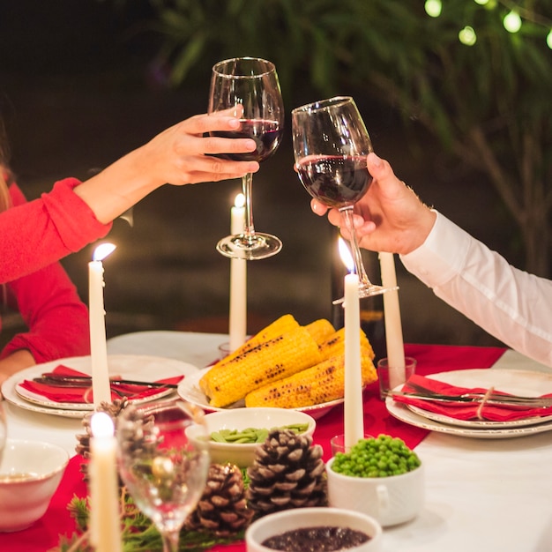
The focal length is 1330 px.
[request] Is the white ceramic bowl at [312, 520] farther from the camera than the wine glass at [334, 165]?
[reply] Nope.
[request] Is the white dinner plate at [203, 402] farther from the camera than the bowl of green beans at [248, 431]?
[reply] Yep.
[request] Is the red cloth napkin at [87, 389] farther from the camera than the white candle at [352, 354]?
[reply] Yep.
[request] Is pixel [496, 474] farther from the camera than pixel [127, 167]?
[reply] Nope.
[request] Is pixel [27, 249] farther from the camera than pixel [477, 410]?
[reply] Yep.
[request] Quick check: how far is the white candle at [352, 354] from the bowl of green beans at [248, 431], in m? Leave out the unit.
[reply] 0.17
[request] what's the real distance the wine glass at [334, 165] to the white ceramic bowl at [312, 520]
Give it in m. Leave out the unit.
[reply] 0.50
[request] How far off is the white dinner plate at [203, 402] from the red cloth napkin at [87, 389], in m? Leave out the unit.
[reply] 0.16
